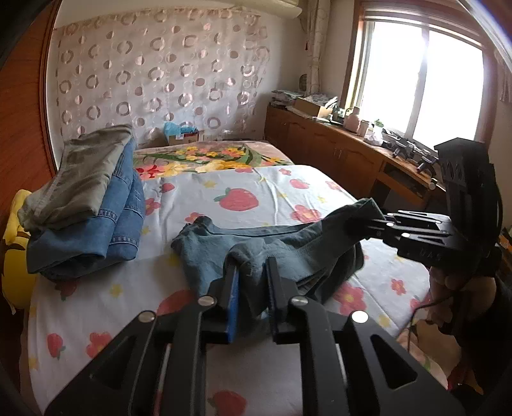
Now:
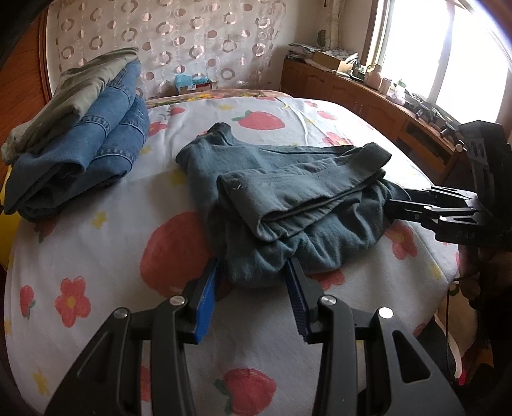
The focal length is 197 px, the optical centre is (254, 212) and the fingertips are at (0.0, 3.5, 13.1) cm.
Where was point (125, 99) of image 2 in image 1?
[126, 189]
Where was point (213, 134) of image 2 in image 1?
[198, 227]
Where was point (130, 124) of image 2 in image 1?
[131, 209]
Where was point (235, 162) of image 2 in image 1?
[215, 252]
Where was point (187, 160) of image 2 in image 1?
[179, 249]
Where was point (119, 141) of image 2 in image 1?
[125, 229]
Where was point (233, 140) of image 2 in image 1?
[214, 229]
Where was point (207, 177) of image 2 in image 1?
[195, 267]
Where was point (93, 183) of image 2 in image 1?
[110, 264]
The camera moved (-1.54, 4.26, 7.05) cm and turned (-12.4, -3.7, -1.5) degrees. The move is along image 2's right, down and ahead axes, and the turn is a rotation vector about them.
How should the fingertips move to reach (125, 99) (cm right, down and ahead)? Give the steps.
Match in image 1: (126, 189)
Lens distortion: too large to triangulate
Depth by eye ≈ 16.8 cm
Right of the camera ≈ -15.3 cm
Down from the camera ≈ -13.5 cm
Offset = (right, down, depth) - fingertips = (-15.3, -13.5, 16.8) - (0.0, 3.5, 13.1) = (-15.3, -17.0, 3.7) cm
Between the fingers? no
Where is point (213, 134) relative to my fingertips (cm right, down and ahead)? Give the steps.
Match in image 1: (198, 227)
Lens distortion: too large to triangulate
Depth by eye ≈ 19.2 cm
Right of the camera ≈ -4.3 cm
Down from the camera ≈ -8.2 cm
Offset = (right, down, depth) - fingertips = (-4.3, -8.2, 19.2) - (0.0, 3.5, 13.1) = (-4.3, -11.7, 6.1) cm
Between the fingers? no
